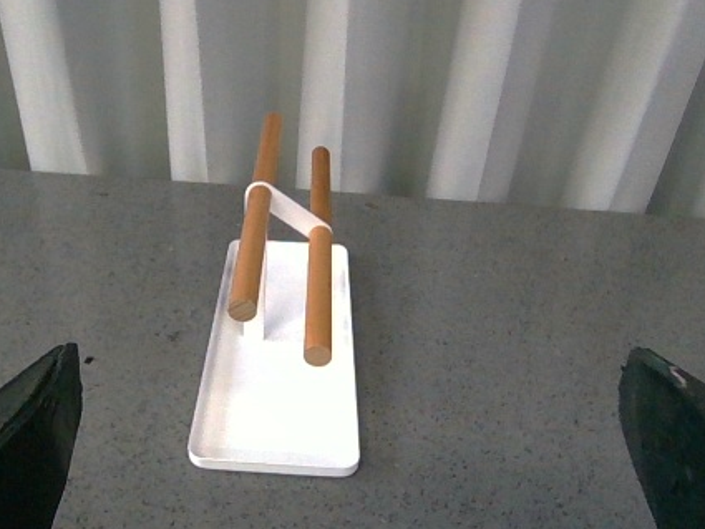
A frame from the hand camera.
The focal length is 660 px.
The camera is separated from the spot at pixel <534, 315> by 0.577 metres.
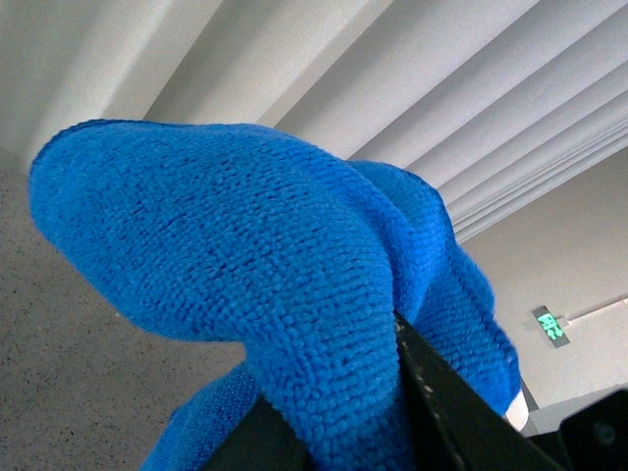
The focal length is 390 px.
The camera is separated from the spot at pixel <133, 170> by 0.089 metres.
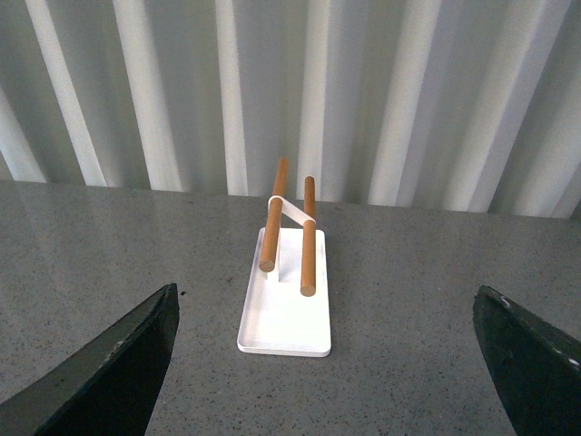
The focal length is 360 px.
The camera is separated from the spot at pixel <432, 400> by 0.372 metres.
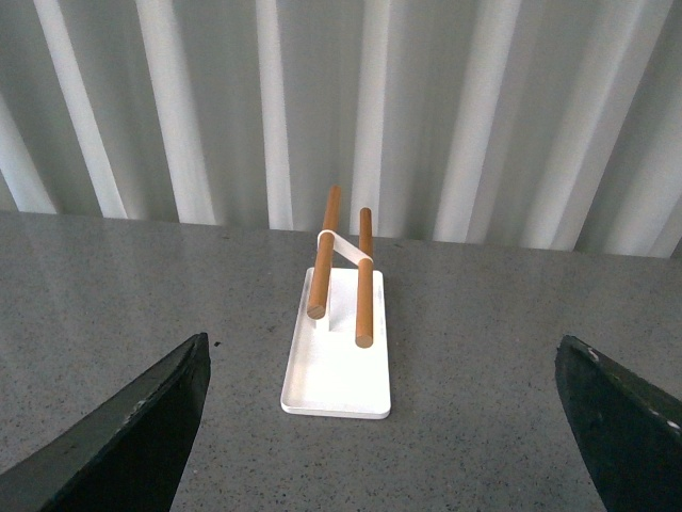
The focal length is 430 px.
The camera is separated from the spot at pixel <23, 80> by 0.644 metres.
